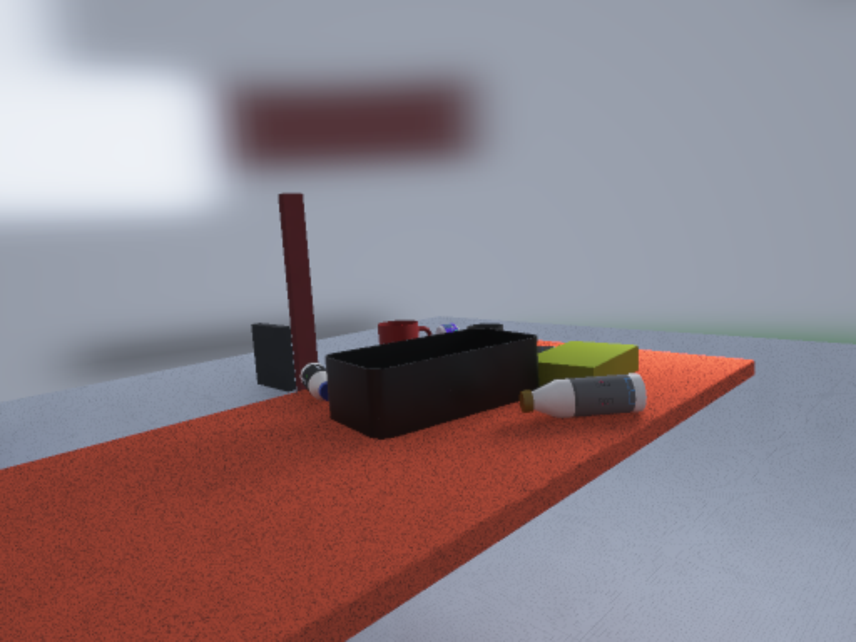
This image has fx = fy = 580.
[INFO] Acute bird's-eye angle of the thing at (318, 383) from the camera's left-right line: 68 deg
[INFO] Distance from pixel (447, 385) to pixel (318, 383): 24 centimeters
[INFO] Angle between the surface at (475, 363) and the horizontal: 90 deg
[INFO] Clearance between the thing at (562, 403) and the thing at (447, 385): 6 centimeters
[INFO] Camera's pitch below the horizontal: 8 deg
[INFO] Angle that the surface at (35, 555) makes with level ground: 0 deg
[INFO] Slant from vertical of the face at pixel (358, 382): 0 deg
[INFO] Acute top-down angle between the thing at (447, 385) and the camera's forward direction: 55 deg
